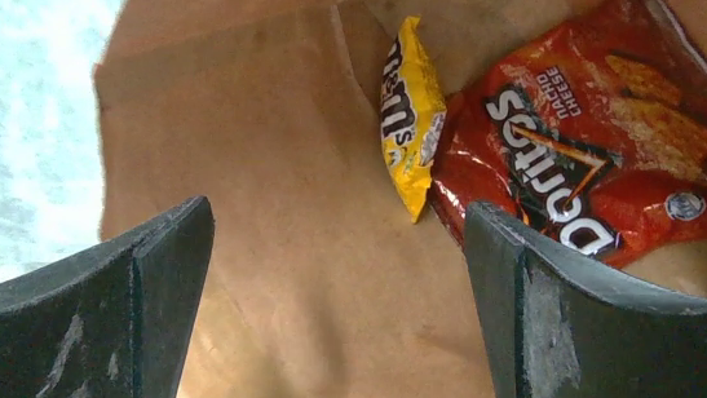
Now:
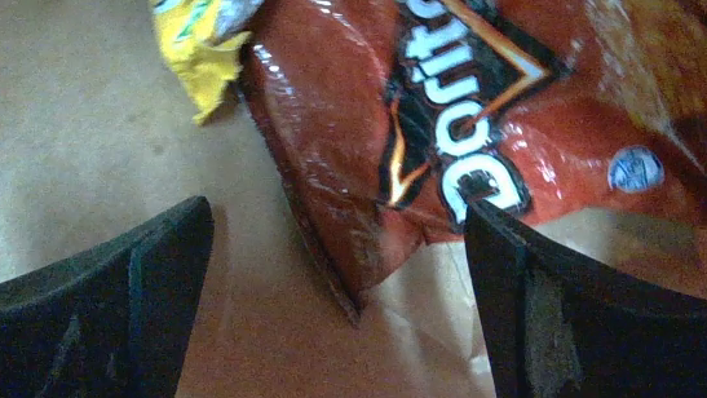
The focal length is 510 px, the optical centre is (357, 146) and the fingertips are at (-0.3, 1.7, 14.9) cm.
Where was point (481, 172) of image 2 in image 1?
[584, 228]
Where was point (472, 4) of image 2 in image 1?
[544, 134]
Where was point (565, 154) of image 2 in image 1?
[635, 206]
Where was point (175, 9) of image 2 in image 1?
[398, 164]
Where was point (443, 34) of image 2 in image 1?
[533, 153]
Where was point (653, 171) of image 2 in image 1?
[697, 202]
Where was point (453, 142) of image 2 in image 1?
[560, 214]
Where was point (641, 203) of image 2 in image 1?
[704, 227]
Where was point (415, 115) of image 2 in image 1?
[531, 202]
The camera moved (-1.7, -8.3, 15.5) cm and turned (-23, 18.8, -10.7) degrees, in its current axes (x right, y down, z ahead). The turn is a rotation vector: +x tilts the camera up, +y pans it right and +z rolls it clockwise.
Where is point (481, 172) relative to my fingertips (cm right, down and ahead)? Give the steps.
In image 1: (584, 228)
Lens distortion: small
With the camera's turn undone = (584, 228) rotated by (23, -18.8, 10.7) degrees = (404, 44)
Shift in y = 44 - 172 = -128 px
Pixels from centre = 44 - 146 = -102 px
Depth = (focal length × move down - pixels from centre × move ahead) / shift = (510 × (-8.3) - (-102) × 15.5) / (-128) = (-4233 - (-1581)) / (-128) = -2652 / (-128) = 20.7 cm
Right of the camera = (x - centre x) × depth / focal length = (481 - 357) × 20.7 / 510 = 5.0 cm
Down from the camera = (y - centre y) × depth / focal length = (172 - 146) × 20.7 / 510 = 1.1 cm
Offset = (right, down, depth) - fingertips = (5.0, 1.1, 20.7) - (-0.3, 1.7, 14.9) = (5.3, -0.6, 5.8) cm
Between the fingers? no
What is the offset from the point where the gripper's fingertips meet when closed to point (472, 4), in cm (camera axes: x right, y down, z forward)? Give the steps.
In image 1: (544, 134)
Lens distortion: small
With the camera's turn undone = (544, 134) rotated by (23, -18.8, 10.7) degrees = (394, -56)
Shift in x = 394 - 472 = -78 px
Pixels from centre = 394 - 357 = 37 px
Depth = (focal length × move right - pixels from centre × move ahead) / shift = (510 × (-1.7) - 37 × 15.5) / (-78) = (-867 - 573.5) / (-78) = -1440.5 / (-78) = 18.5 cm
Right of the camera = (x - centre x) × depth / focal length = (472 - 357) × 18.5 / 510 = 4.2 cm
Down from the camera = (y - centre y) × depth / focal length = (4 - 146) × 18.5 / 510 = -5.2 cm
Offset = (right, down, depth) - fingertips = (4.2, -5.2, 18.5) - (-0.3, 1.7, 14.9) = (4.5, -6.9, 3.6) cm
Between the fingers? no
